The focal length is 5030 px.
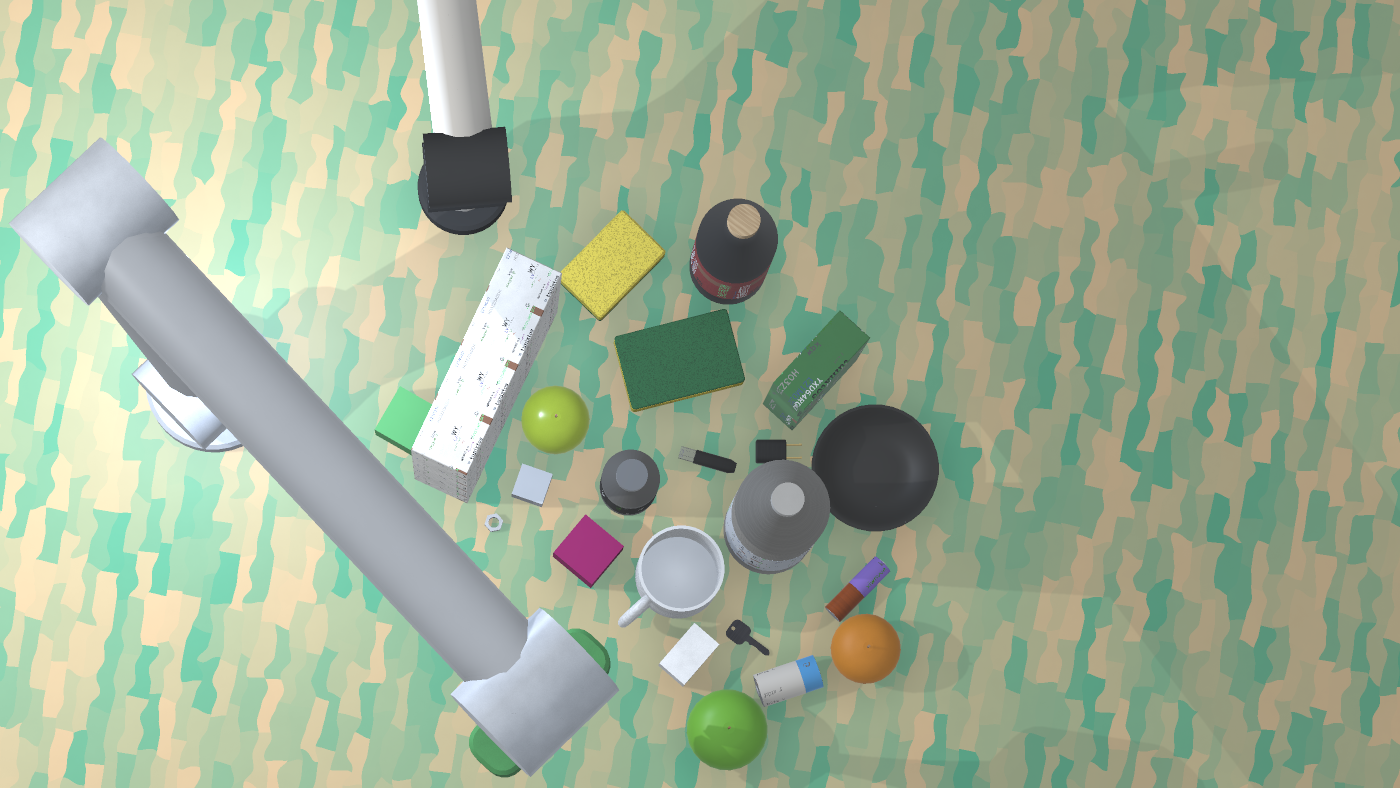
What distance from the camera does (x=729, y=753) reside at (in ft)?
15.743

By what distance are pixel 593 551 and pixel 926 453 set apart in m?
0.339

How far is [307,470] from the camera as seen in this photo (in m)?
4.334

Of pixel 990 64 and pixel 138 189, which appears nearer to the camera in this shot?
pixel 138 189

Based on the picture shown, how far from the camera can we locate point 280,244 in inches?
192.99

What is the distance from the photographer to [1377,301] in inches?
194.61

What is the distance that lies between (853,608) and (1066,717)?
9.17 inches

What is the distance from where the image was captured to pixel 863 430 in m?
4.898

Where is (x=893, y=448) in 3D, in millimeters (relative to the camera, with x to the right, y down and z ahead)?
(189, 53, 4901)

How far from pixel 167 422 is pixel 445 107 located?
0.573 meters

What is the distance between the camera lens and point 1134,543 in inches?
193.10

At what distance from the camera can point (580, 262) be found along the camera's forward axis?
4882mm

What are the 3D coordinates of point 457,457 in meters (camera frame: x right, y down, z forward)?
(-0.222, 0.058, 4.609)

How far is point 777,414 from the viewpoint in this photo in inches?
192.32

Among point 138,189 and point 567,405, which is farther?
point 567,405

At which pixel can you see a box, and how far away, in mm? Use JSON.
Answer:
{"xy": [816, 370], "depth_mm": 4730}

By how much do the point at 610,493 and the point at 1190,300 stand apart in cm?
61.2
